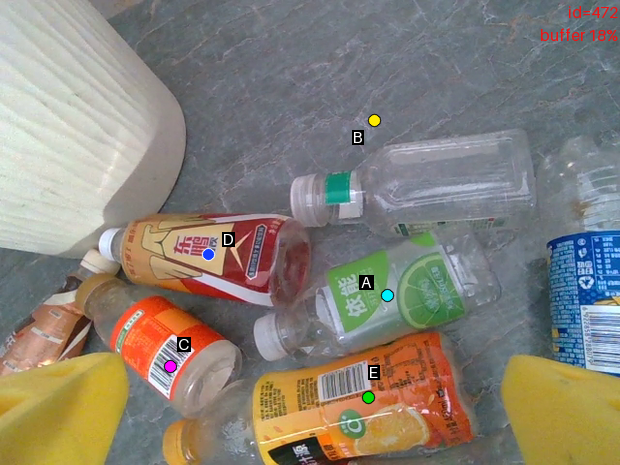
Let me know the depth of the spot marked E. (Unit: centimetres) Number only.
21.4
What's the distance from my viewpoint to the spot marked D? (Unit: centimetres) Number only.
26.9
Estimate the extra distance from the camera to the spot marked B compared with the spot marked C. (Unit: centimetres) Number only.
8.1
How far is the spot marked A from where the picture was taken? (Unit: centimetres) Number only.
23.0
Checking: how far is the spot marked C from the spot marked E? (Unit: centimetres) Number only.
13.3
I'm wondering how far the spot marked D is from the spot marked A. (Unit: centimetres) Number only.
12.8
